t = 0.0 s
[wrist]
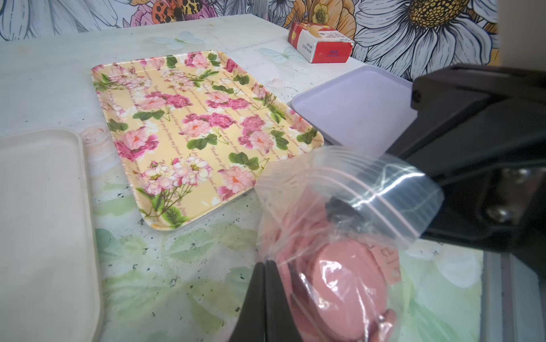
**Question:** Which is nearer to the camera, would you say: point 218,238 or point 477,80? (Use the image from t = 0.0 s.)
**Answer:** Point 477,80

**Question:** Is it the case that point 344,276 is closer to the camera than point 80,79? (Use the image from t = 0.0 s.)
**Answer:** Yes

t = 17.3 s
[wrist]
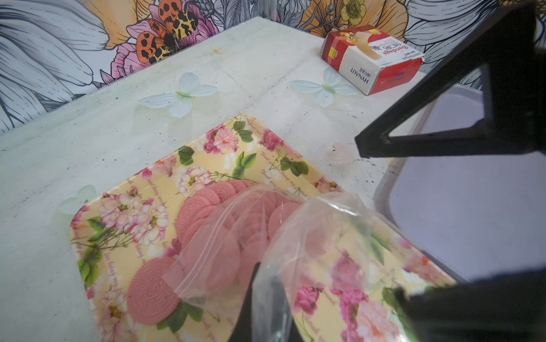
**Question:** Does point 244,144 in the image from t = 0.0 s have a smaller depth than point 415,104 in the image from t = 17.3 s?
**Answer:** No

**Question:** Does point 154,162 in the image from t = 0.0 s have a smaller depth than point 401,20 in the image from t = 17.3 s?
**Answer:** Yes

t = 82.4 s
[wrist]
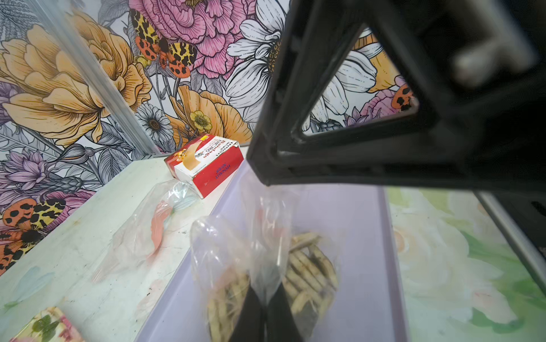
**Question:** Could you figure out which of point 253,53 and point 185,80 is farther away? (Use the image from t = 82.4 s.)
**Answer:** Point 185,80

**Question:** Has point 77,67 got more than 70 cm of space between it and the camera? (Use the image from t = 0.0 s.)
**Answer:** No

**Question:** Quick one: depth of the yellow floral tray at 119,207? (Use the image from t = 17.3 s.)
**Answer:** 19.5 cm

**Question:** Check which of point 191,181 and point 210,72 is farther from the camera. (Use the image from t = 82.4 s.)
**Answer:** Point 210,72

